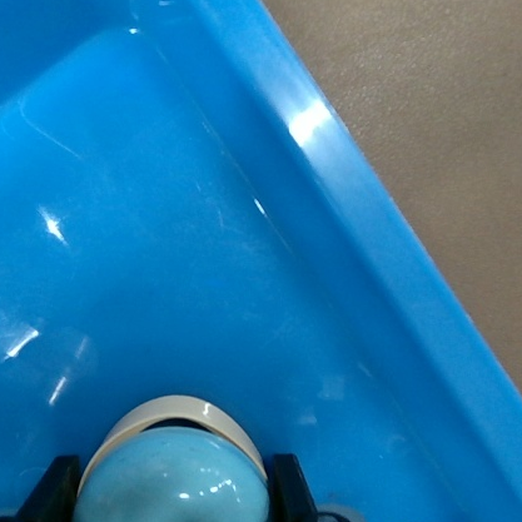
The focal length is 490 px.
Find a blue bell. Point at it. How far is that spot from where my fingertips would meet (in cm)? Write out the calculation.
Where the fingertips would meet: pixel (174, 475), depth: about 16.4 cm
Blue bell: pixel (174, 491), depth: about 12.1 cm
Ahead = object depth - fingertip depth = 12.1 - 16.4 = -4.3 cm
Right of the fingertips: about 0.3 cm
Down from the fingertips: about -1.2 cm
Straight-line distance = sqrt(ahead^2 + right^2 + down^2) = sqrt((-4.3)^2 + 0.3^2 + (-1.2)^2) = 4.5 cm
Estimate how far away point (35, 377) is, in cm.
15.7
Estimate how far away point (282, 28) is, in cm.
14.9
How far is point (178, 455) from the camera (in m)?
0.126
